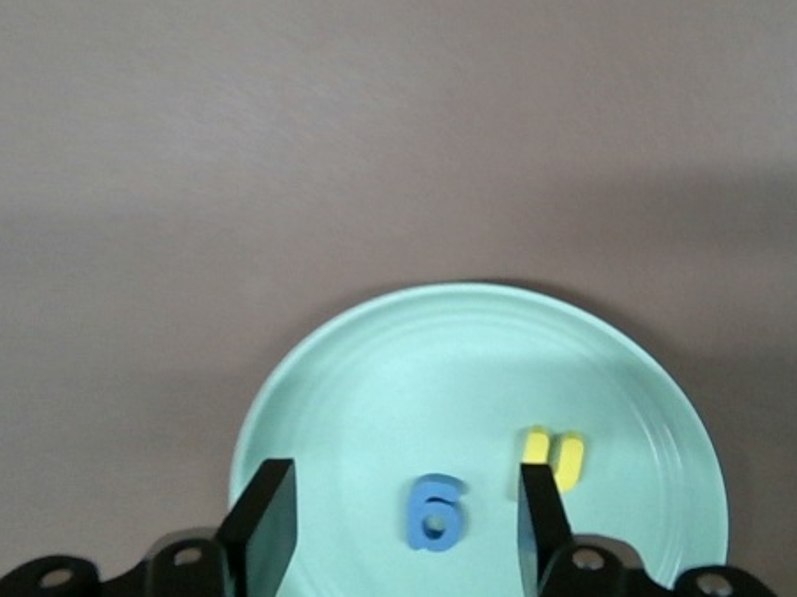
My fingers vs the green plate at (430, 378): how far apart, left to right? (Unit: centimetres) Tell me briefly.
0.2 cm right, roughly.

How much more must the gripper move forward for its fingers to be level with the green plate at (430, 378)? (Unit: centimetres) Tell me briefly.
About 12.7 cm, forward only.

